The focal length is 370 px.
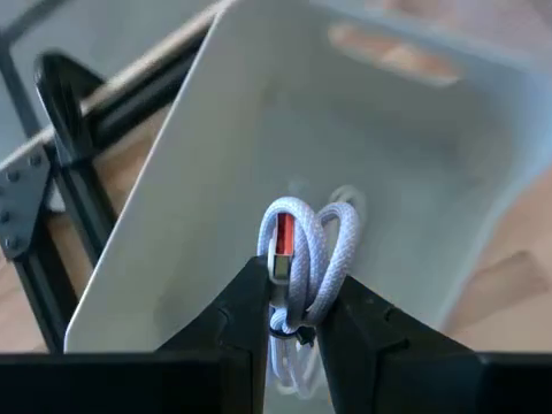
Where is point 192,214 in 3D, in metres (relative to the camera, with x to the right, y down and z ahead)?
(-0.052, 0.005, 0.228)

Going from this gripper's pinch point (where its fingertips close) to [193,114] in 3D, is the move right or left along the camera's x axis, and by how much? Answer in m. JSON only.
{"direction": "left", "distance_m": 0.048}

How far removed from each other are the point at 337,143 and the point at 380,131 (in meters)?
0.026

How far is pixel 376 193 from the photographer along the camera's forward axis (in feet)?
0.744

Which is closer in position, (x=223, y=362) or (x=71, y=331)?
(x=223, y=362)

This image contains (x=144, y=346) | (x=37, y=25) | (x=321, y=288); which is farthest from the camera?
(x=37, y=25)

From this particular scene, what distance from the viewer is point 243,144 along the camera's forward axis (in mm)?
239

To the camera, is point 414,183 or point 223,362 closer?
point 223,362

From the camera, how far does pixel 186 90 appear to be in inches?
7.17

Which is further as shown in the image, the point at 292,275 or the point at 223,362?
the point at 292,275

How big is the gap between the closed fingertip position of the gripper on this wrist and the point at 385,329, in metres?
0.046

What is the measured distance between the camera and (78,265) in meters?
0.243

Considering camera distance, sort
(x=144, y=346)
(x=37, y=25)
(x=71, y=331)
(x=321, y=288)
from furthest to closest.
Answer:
(x=37, y=25), (x=144, y=346), (x=71, y=331), (x=321, y=288)

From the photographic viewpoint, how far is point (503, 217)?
0.717ft

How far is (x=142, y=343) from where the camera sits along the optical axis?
20.8 centimetres

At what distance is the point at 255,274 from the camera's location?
0.094m

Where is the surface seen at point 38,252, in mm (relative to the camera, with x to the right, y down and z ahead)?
(-159, 30, 239)

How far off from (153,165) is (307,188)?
0.097 m

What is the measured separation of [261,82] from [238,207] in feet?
0.262

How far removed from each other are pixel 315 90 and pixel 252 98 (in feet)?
0.138

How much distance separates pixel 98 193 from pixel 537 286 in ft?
0.876

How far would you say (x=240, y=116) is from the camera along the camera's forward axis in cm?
23.2

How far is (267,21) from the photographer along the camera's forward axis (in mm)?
197

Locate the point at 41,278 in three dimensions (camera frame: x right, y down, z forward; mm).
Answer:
(-154, 47, 235)

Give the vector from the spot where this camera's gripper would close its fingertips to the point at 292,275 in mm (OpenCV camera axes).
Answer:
(-1, -4, -19)

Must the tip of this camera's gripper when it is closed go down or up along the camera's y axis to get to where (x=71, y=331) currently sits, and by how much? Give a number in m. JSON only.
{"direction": "down", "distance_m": 0.039}

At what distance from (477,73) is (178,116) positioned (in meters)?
0.137
